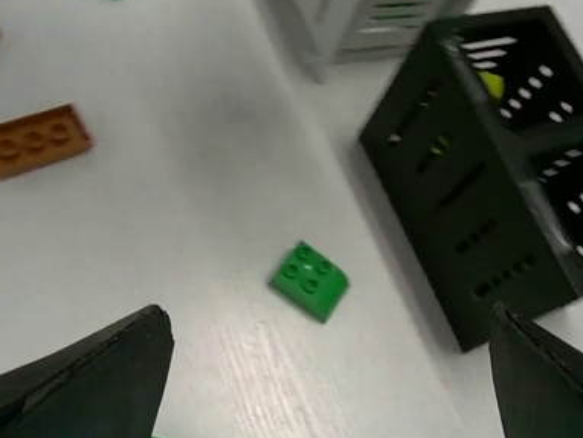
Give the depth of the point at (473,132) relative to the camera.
34.7 cm
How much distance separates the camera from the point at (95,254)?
38.7 cm
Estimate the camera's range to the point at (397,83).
40.5 cm
